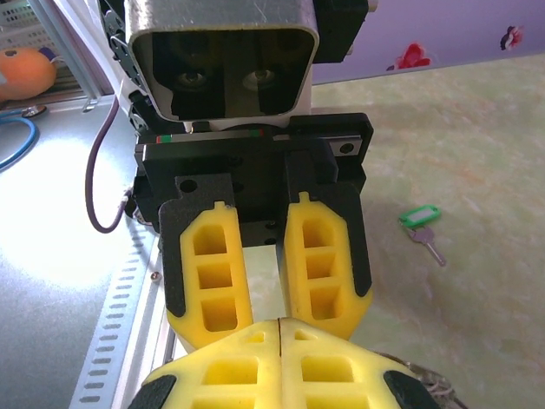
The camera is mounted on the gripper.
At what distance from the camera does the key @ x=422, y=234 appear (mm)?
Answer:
356
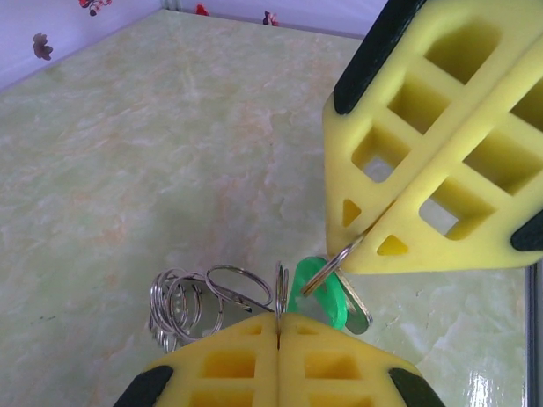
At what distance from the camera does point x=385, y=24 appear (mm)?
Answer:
66
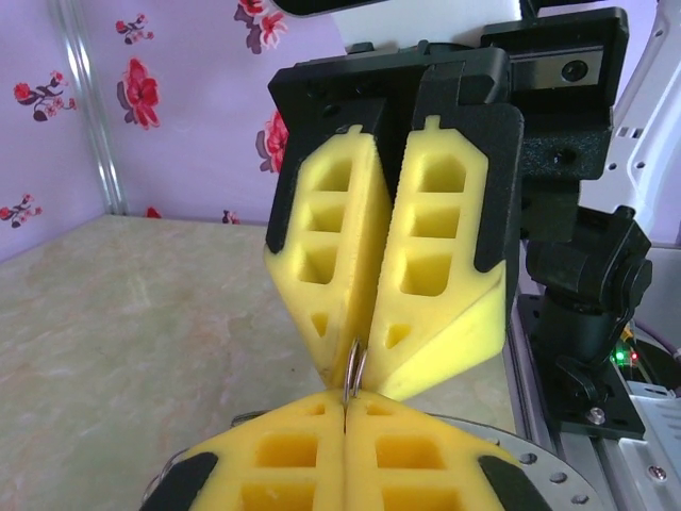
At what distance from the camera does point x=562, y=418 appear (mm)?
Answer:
328
